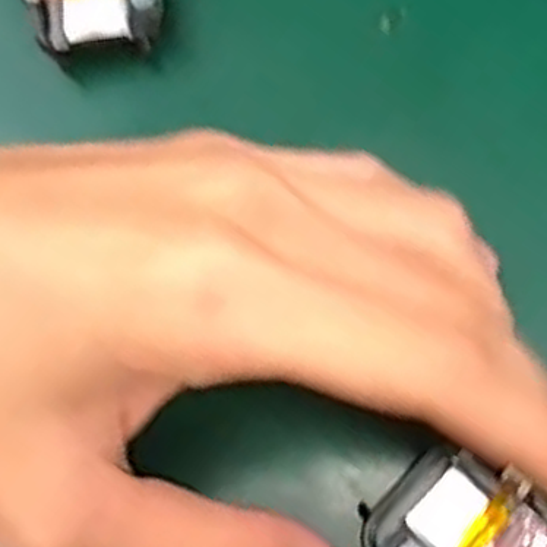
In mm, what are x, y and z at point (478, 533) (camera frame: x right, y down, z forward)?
(47, 60, 229)

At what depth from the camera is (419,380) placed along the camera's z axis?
18.2cm

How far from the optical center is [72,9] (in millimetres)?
287

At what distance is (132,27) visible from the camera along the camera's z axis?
28.4cm

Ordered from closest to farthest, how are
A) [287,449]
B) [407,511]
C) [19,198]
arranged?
[19,198]
[407,511]
[287,449]

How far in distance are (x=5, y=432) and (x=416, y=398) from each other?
78 millimetres

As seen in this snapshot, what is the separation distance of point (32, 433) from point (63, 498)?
0.045ft

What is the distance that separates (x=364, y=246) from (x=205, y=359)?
0.129ft

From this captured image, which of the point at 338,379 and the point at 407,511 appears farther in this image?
the point at 407,511

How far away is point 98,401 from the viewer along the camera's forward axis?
0.200m

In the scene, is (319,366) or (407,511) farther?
(407,511)

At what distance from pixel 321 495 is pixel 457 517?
0.040 meters

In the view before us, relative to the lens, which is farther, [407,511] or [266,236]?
[407,511]

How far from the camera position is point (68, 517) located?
20.0 centimetres

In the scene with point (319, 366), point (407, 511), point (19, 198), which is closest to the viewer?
point (319, 366)

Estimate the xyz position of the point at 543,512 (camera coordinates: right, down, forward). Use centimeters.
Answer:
(6.1, 5.4, 22.3)

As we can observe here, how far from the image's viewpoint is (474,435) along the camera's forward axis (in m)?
0.186

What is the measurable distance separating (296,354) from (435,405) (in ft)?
0.089

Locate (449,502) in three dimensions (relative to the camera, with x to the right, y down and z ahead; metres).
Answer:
(0.041, 0.053, 0.232)

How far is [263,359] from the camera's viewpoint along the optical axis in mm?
183

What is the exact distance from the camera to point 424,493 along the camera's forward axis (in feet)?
0.765

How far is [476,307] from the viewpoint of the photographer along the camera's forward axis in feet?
0.662
